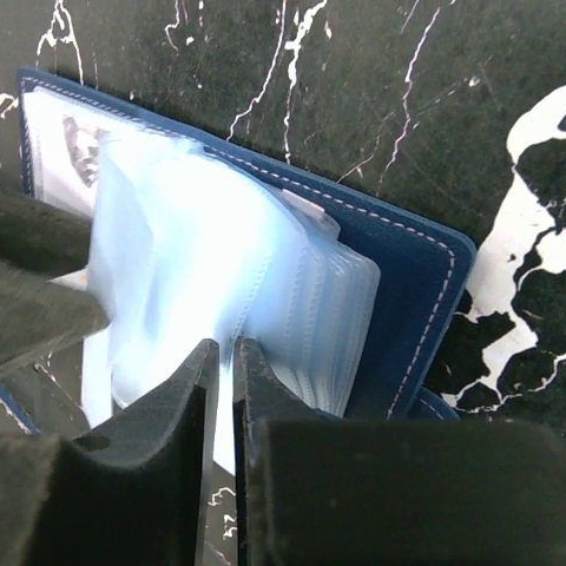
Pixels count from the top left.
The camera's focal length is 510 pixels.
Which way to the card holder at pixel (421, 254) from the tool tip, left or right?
right
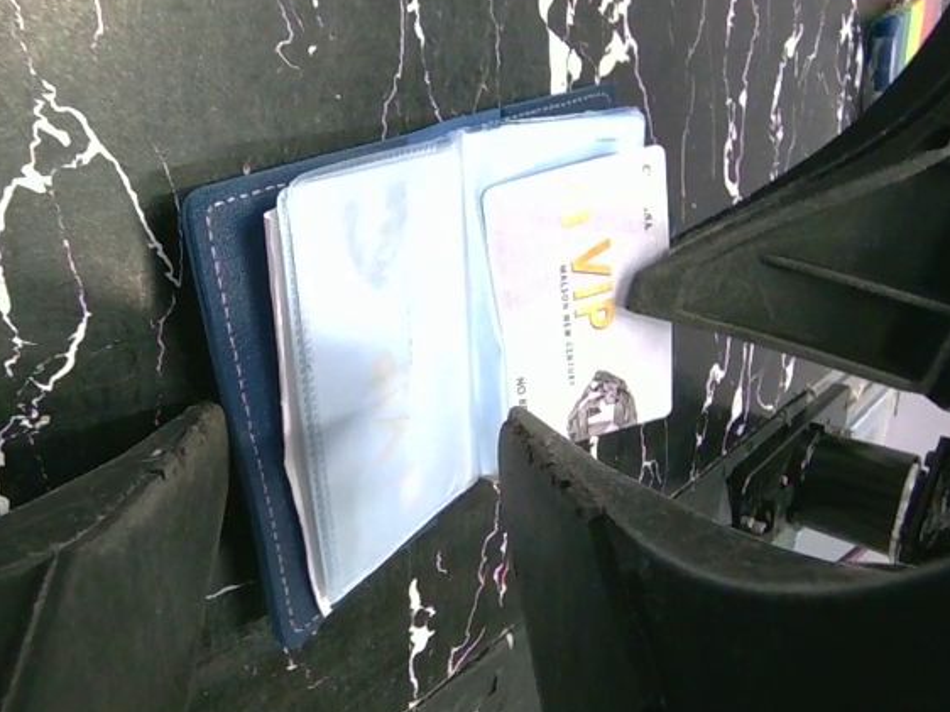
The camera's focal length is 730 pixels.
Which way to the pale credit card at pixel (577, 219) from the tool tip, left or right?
right
